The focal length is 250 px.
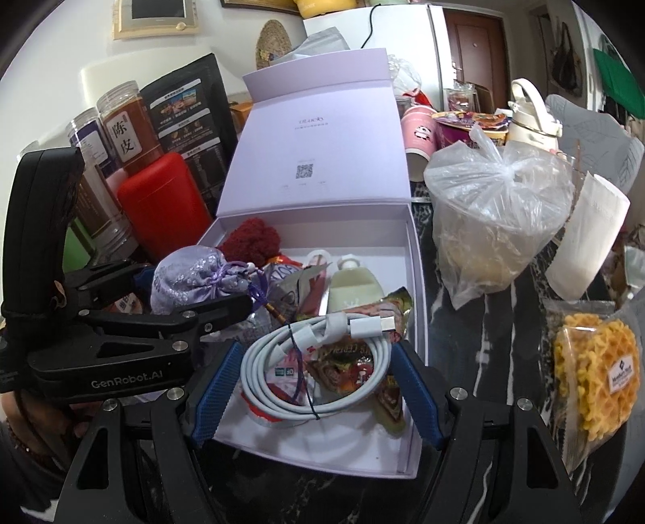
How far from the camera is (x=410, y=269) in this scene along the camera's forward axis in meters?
0.20

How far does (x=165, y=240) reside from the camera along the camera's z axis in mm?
264

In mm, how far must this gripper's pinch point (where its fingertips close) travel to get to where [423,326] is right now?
62

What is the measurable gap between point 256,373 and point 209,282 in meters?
0.07

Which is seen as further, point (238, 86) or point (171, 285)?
point (238, 86)

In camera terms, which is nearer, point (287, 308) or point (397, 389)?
point (397, 389)

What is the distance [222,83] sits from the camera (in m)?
0.25

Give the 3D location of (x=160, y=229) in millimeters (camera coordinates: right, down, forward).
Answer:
(-188, -55, 254)

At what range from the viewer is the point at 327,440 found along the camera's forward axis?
0.14 m

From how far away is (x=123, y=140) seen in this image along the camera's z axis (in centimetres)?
19.0

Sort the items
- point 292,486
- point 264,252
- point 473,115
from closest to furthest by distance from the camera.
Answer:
point 292,486, point 264,252, point 473,115

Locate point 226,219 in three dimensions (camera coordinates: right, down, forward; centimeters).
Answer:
(-10.8, -6.7, 27.9)

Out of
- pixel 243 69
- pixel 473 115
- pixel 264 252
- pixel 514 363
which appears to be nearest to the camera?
pixel 514 363

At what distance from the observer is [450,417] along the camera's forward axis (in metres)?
0.06

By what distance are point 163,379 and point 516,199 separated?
9.69 inches

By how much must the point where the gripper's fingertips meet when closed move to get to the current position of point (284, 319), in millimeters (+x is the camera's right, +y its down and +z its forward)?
(-25, -5, 48)

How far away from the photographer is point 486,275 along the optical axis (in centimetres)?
17.4

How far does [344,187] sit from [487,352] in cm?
20.4

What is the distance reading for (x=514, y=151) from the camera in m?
0.16

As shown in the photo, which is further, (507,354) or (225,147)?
(225,147)

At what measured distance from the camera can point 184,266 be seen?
0.15 meters

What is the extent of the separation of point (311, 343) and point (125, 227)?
0.900 feet

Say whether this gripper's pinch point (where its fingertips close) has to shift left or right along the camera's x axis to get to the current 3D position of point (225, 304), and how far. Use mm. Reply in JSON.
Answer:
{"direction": "left", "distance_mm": 55}

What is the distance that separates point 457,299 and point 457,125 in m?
0.25

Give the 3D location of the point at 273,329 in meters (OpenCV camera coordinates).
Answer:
(-0.032, 0.040, 0.180)

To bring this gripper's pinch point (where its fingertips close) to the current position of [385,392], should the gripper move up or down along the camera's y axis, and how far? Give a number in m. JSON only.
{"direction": "down", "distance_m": 0.032}

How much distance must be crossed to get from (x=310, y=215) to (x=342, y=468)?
0.23 metres
